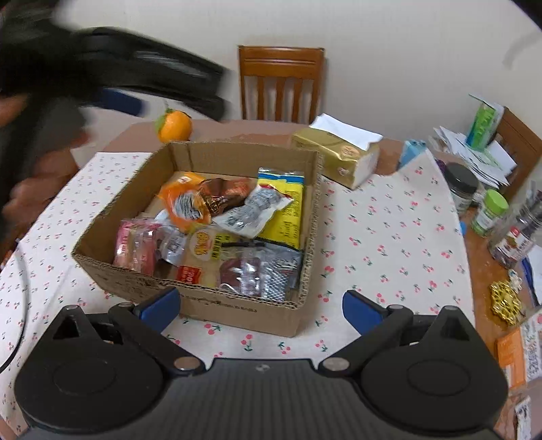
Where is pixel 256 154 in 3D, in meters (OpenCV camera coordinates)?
(-0.010, -0.120, 0.378)

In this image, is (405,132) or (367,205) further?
(405,132)

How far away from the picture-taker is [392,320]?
0.078 metres

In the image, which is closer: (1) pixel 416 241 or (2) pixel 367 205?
(1) pixel 416 241

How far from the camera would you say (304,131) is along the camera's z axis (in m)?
0.426

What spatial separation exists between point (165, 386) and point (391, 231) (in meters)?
0.365

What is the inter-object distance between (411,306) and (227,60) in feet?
4.102

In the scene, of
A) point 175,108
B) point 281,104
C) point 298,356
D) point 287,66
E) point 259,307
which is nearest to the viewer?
point 259,307

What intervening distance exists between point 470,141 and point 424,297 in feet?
3.196

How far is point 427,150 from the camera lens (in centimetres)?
33.6

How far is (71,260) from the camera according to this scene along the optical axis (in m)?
0.311

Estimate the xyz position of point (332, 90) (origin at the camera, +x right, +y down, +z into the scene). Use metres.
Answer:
(0.334, -0.681, 1.037)

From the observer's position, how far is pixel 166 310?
113mm

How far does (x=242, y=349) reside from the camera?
24.0 cm

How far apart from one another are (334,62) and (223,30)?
21.35 inches

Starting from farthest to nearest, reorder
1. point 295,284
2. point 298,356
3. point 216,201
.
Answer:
point 216,201 > point 295,284 > point 298,356

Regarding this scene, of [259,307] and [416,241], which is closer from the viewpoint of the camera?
[259,307]

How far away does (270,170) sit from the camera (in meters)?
0.375

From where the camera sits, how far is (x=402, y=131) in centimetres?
108.9

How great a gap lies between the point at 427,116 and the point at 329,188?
1.056m

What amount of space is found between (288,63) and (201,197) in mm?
943

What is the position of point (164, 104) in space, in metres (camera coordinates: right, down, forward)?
(-0.571, -0.743, 1.248)

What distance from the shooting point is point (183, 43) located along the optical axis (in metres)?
0.959
